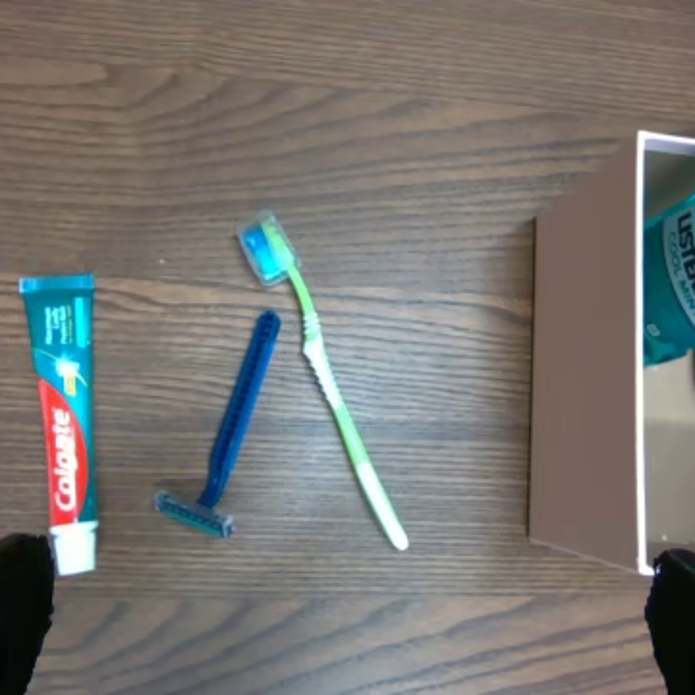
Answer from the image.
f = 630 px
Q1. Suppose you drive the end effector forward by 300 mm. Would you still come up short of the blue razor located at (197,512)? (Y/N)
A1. N

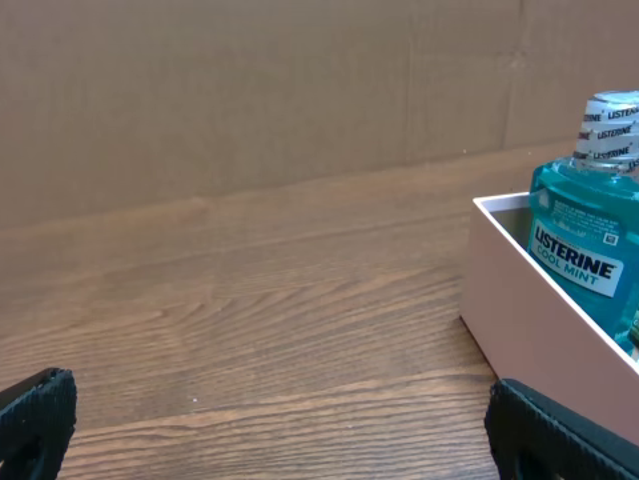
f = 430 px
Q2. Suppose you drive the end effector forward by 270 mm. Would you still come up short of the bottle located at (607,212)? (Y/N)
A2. N

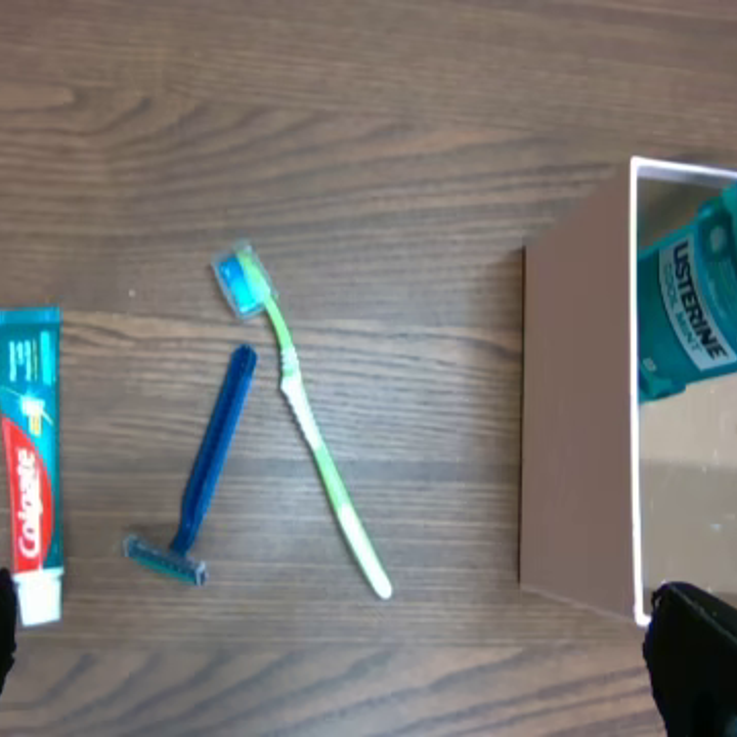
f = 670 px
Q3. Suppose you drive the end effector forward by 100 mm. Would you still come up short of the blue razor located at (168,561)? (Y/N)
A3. Y

